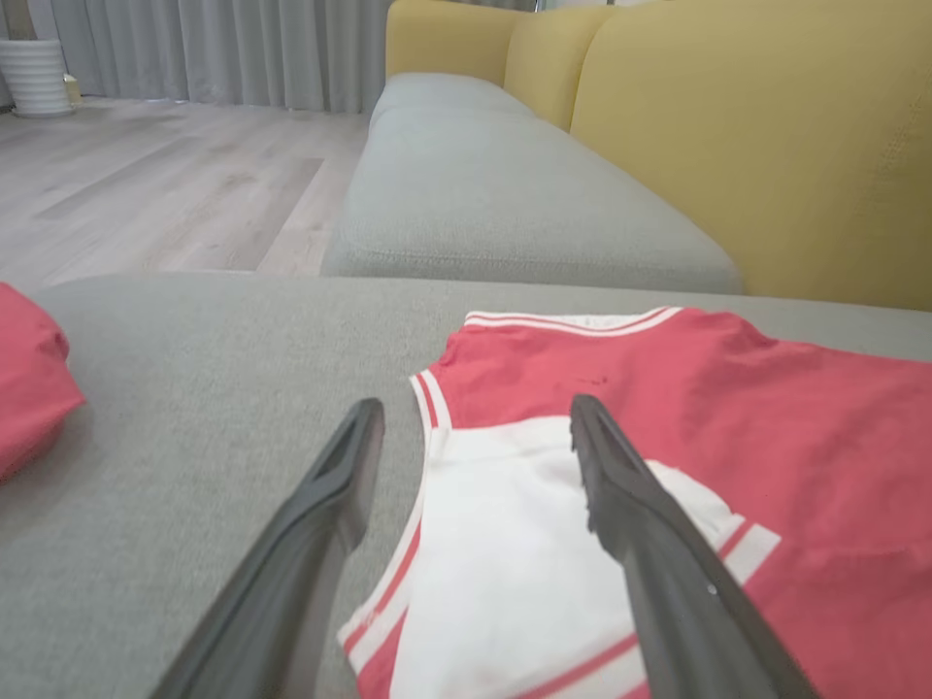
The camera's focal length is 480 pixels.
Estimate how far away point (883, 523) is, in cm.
21.4
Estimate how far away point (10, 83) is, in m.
2.369
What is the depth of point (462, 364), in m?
0.279
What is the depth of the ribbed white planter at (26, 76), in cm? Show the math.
True size ≈ 28.6 cm
Edge pixels: (6, 81), (63, 70)
Size in the image = √((63 − 6)² + (81 − 70)²) = 58 px
Depth = focal length × true size / size in the image = 480 × 28.6 / 58 = 236.7 cm
